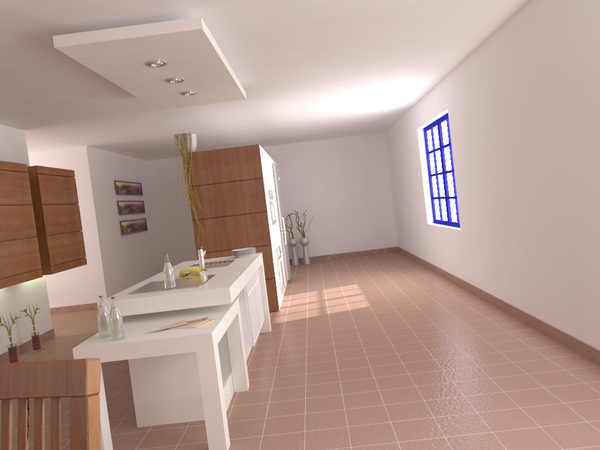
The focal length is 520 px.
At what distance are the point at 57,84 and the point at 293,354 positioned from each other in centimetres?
304

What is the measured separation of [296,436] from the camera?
283 cm

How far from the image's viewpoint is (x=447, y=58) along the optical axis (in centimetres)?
512

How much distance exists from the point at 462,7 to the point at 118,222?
6837 mm

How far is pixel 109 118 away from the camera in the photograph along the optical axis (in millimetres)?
6085

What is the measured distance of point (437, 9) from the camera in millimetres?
3670

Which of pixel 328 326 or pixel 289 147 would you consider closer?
pixel 328 326

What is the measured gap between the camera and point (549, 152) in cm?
369

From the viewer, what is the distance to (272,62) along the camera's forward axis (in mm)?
4536

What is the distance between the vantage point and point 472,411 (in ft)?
9.43

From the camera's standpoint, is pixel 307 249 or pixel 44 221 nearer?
pixel 44 221

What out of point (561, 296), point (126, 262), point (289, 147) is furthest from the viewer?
point (289, 147)

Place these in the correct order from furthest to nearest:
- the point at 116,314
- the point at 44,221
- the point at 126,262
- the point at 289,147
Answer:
the point at 289,147
the point at 126,262
the point at 44,221
the point at 116,314

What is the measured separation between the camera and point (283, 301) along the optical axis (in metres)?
6.80

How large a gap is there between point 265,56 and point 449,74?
8.21 ft

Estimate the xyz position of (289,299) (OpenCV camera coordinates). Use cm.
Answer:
(-14, 99, 692)

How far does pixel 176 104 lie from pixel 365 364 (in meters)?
3.04

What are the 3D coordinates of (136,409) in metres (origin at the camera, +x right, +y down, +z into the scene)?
(-1.01, 1.14, 3.21)

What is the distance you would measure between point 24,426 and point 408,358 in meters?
3.40

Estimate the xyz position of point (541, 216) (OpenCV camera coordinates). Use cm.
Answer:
(183, -6, 393)

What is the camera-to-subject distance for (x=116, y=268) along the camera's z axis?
8528 millimetres

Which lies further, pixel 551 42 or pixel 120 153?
pixel 120 153

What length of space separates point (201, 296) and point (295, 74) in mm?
2711
